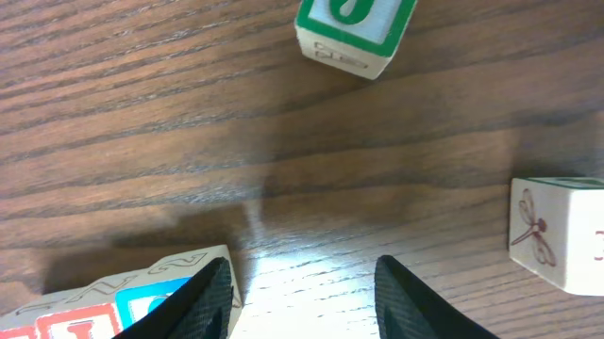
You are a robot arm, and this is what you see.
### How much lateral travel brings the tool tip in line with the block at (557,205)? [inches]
Right: 3 inches.

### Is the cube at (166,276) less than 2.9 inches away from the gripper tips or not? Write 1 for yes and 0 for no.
1

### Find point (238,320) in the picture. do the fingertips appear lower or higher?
Higher.

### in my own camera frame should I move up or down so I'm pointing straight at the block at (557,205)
Up.

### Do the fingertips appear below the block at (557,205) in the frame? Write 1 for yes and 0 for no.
1.

